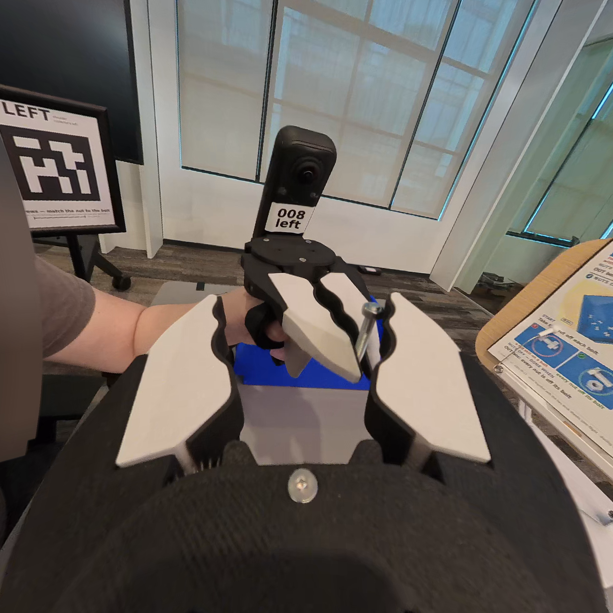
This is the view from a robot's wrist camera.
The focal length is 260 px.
farther from camera: the point at (203, 237) than the point at (86, 446)? Yes or no? Yes
Is the gap between the camera and the point at (530, 125) smaller than 100 cm? Yes or no? No
Camera-to-point at (313, 394) range? 45 cm
I want to know how far the point at (546, 113) is from the point at (313, 394). 351 cm
does the camera sit more than 40 cm from the point at (82, 174)
Yes or no? Yes
